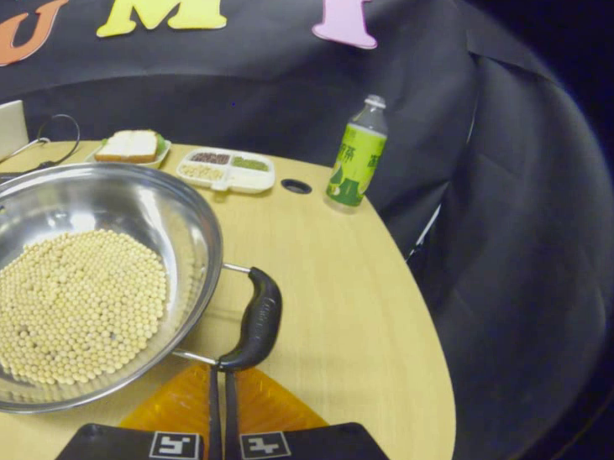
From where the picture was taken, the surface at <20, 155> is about 0.347 metres away.
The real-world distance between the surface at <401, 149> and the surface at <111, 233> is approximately 0.747 metres.
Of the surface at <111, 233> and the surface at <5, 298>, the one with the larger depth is the surface at <111, 233>.
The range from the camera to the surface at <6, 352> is 0.077 metres.
